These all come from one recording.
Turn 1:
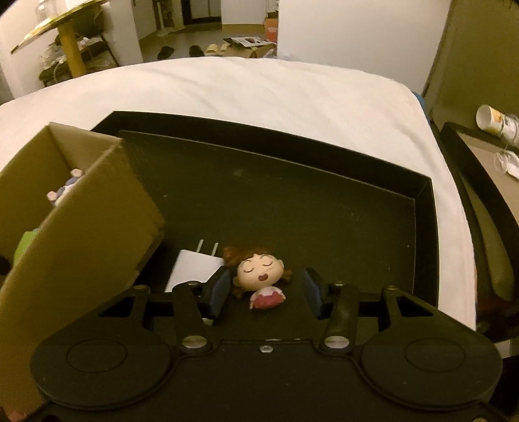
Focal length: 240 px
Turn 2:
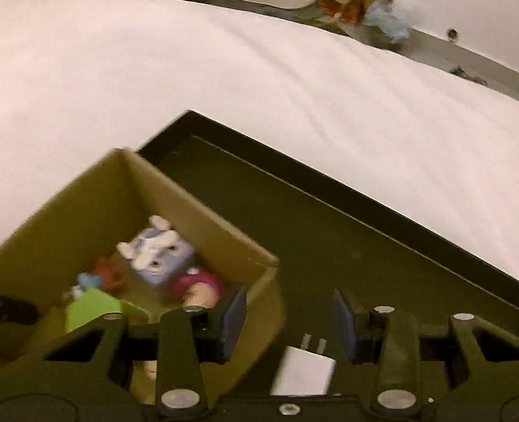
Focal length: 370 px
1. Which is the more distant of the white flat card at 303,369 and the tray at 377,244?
the tray
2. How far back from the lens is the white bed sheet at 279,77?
0.452 m
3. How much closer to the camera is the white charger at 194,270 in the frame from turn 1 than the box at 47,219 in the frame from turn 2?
0.076 m
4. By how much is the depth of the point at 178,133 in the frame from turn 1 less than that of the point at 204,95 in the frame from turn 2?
0.165 m
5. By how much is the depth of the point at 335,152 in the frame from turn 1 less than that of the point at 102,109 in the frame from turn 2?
0.204 m
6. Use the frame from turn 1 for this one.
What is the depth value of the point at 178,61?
0.439 m
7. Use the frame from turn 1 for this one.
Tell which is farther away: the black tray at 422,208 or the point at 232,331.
the black tray at 422,208
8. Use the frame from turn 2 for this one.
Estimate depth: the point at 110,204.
0.281 m
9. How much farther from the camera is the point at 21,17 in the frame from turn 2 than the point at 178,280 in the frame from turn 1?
0.460 m
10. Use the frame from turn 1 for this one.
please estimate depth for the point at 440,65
0.850 m
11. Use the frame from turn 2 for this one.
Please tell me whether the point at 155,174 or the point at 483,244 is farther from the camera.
the point at 483,244
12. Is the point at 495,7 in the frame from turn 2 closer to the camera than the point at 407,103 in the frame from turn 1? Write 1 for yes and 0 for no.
0
